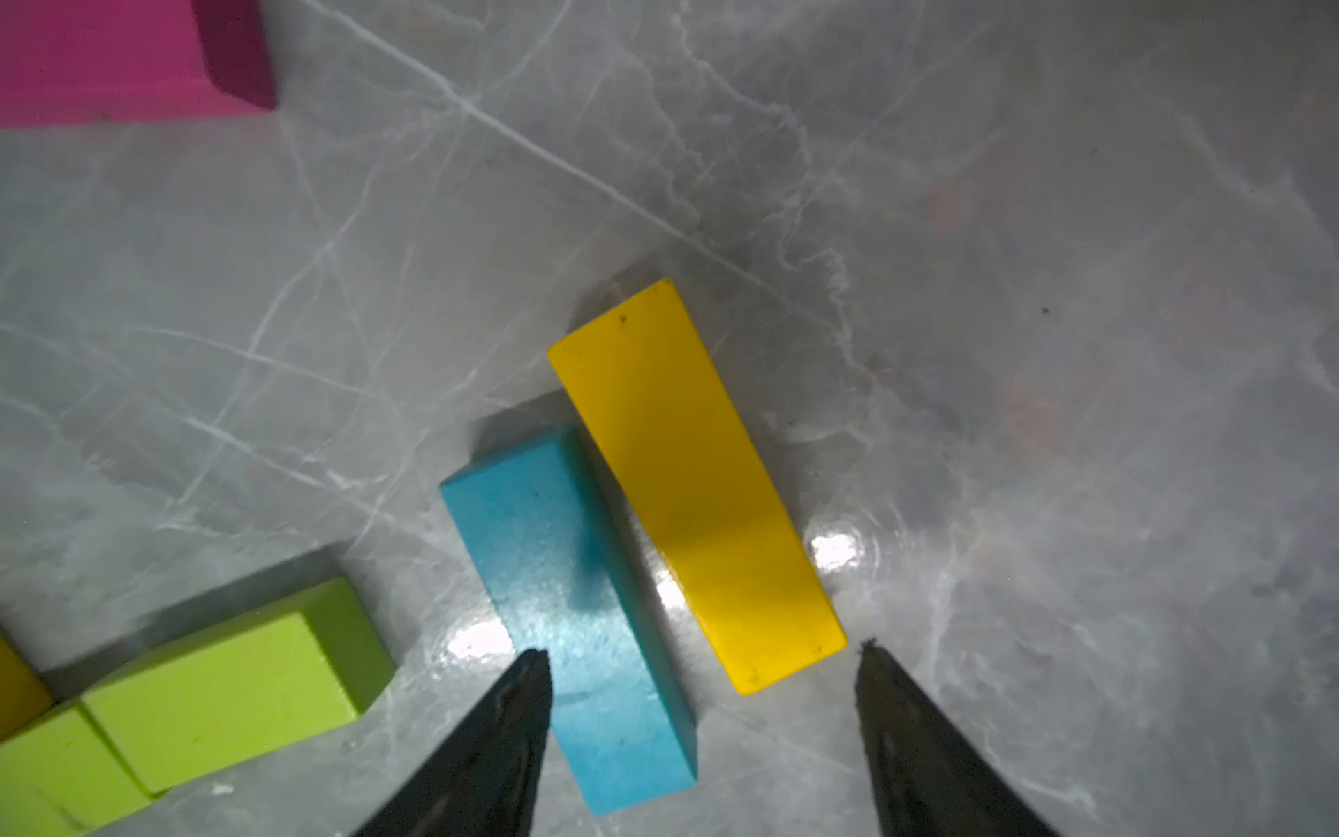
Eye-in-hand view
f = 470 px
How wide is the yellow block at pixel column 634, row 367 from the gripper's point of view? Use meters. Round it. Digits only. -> 0.03
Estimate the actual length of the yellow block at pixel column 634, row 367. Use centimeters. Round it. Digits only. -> 9
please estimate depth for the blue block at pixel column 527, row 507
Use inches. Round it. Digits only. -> 4
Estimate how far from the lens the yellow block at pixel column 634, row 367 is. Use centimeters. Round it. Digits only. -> 10
